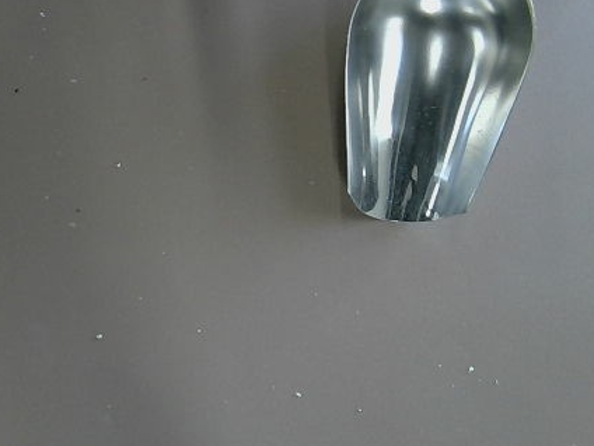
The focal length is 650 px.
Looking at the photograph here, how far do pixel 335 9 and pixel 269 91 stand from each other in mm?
60

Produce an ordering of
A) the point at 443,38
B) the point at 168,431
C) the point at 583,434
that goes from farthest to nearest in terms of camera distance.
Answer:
the point at 583,434
the point at 168,431
the point at 443,38

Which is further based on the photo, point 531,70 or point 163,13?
point 531,70

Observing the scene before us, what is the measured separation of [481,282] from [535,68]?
130mm

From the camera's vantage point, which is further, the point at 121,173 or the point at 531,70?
the point at 531,70

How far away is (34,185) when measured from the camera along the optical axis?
348mm

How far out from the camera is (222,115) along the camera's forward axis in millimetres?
361

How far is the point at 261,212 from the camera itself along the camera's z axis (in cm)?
36.8

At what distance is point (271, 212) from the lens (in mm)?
369

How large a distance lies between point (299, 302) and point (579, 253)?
0.559 ft

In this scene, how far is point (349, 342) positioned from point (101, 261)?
149mm

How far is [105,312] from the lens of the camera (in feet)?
1.179

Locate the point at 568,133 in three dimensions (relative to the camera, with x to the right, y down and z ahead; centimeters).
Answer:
(16.0, -5.3, 39.2)

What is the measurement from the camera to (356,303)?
381 millimetres

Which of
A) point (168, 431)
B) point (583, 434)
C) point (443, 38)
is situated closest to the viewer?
point (443, 38)

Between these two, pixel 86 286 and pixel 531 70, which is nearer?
pixel 86 286

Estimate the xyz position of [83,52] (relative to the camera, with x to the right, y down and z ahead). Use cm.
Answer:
(-11.8, -9.4, 34.7)

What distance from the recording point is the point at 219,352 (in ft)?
1.217

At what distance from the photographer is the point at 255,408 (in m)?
0.377

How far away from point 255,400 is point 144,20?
0.224 m

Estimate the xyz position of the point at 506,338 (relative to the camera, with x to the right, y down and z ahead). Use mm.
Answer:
(123, 68, 396)

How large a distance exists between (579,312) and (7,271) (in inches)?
13.11

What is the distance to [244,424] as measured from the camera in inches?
14.82
